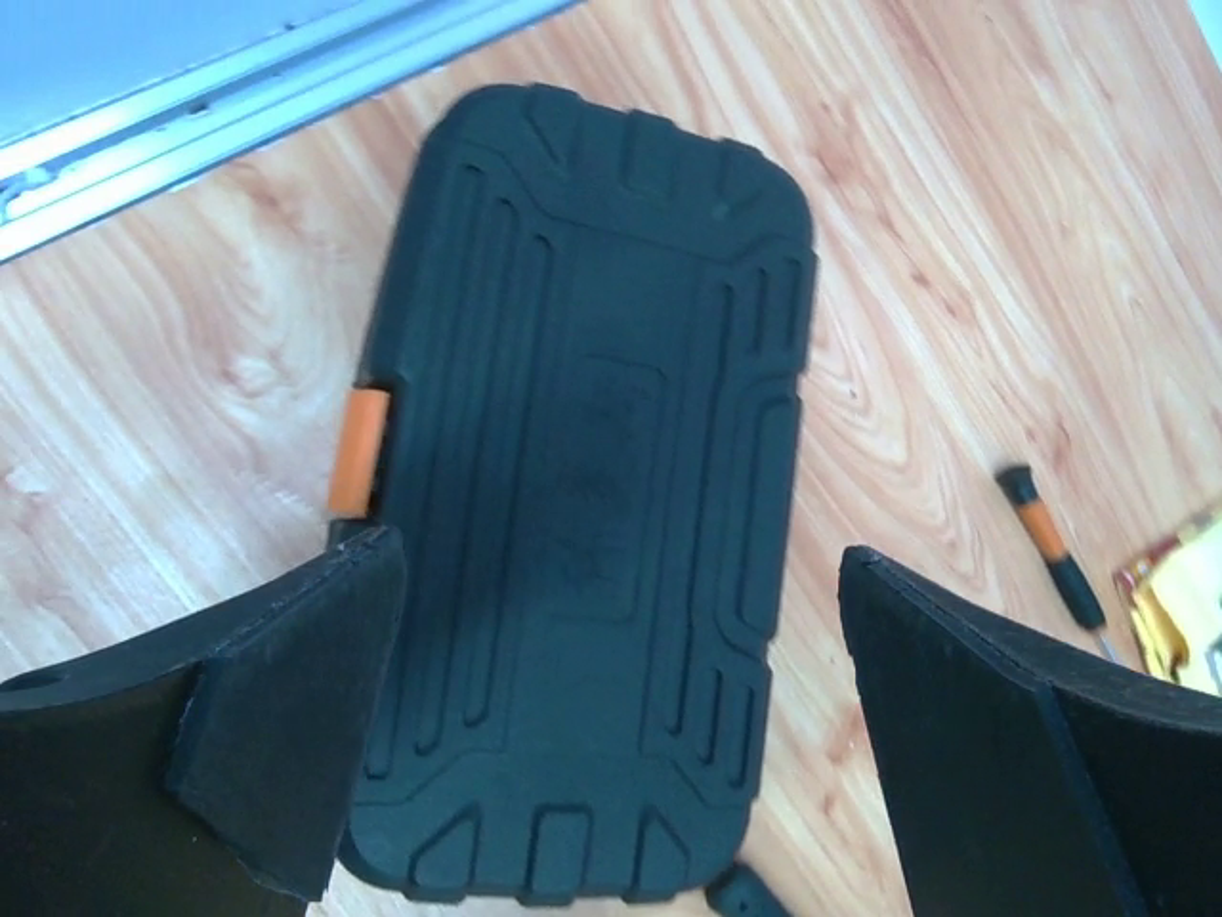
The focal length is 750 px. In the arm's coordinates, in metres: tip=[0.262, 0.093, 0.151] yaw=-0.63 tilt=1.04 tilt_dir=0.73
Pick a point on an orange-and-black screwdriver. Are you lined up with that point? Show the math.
Orange-and-black screwdriver: at (1016, 478)
Where the gripper would land if lowered straight down: (537, 558)
Gap right in the image: about 0.241 m
Gap up in the image: about 0.043 m
Image right, in the arm's axes = (cos(yaw), sin(yaw)) = (cos(-0.63), sin(-0.63)) = (0.808, -0.589)
Image up, in the arm's axes = (-sin(yaw), cos(yaw)) = (0.589, 0.808)
Move = gap right * image right + gap up * image up = 0.241 * (0.808, -0.589) + 0.043 * (0.589, 0.808) = (0.220, -0.107) m
Target = tip + move = (0.262, 0.093) + (0.220, -0.107) = (0.482, -0.014) m
Distance to move = sqrt(0.220^2 + (-0.107)^2) = 0.245 m
Lined up (within 0.02 m)? 0.245 >= 0.02, so no
